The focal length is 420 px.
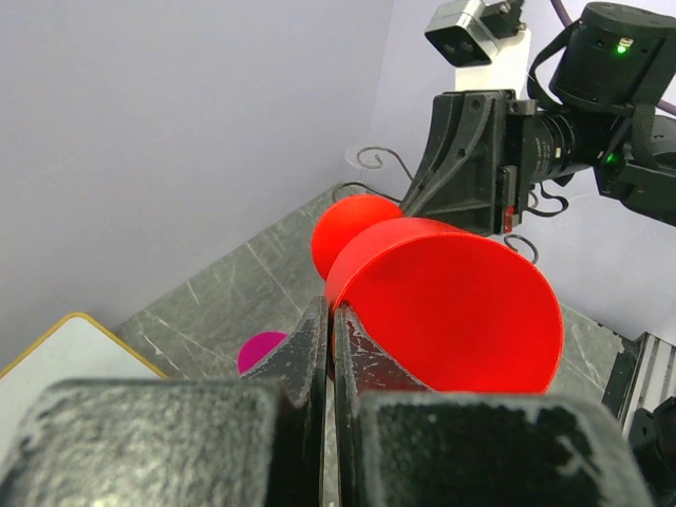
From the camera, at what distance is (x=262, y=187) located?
81.7 cm

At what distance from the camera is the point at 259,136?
0.733m

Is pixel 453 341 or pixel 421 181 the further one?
pixel 421 181

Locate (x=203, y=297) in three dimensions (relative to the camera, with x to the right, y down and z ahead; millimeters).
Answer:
(-245, 75, 757)

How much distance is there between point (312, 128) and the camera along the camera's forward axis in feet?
2.735

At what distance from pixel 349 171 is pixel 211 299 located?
0.485 meters

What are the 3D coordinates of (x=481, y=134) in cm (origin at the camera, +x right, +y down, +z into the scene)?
(9.9, -8.4, 28.4)

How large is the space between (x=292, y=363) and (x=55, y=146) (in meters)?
0.524

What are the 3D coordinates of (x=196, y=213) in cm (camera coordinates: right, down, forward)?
(-24.1, -7.3, 71.2)

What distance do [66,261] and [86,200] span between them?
0.093m

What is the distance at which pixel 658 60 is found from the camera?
278mm

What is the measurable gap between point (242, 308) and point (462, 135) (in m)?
0.559

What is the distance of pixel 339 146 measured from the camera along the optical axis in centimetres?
94.7

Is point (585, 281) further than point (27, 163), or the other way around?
point (585, 281)

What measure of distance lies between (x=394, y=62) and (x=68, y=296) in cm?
73.7

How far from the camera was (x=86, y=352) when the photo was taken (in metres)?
0.536

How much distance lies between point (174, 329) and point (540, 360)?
66.2 centimetres

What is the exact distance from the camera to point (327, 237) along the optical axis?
286 mm

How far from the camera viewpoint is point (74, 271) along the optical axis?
1.897 feet

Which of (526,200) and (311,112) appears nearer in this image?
(526,200)

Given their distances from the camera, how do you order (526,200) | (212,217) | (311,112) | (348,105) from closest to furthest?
(526,200), (212,217), (311,112), (348,105)

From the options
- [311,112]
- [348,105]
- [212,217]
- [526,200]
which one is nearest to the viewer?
[526,200]

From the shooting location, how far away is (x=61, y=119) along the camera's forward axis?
46.3 centimetres
